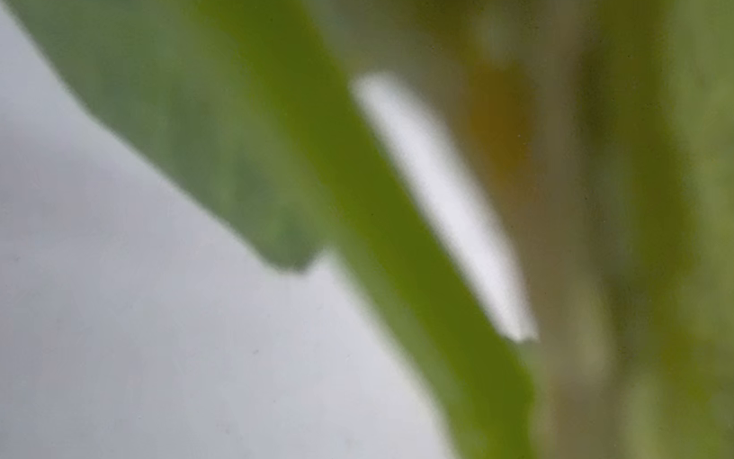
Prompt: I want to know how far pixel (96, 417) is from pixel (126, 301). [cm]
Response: 3.2

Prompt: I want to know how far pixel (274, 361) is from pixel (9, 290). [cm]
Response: 7.5

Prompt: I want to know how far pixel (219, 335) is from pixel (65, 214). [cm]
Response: 5.2

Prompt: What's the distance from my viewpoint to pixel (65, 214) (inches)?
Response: 8.2

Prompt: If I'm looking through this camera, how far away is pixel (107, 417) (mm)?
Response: 196

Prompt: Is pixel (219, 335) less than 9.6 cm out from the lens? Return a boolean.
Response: False

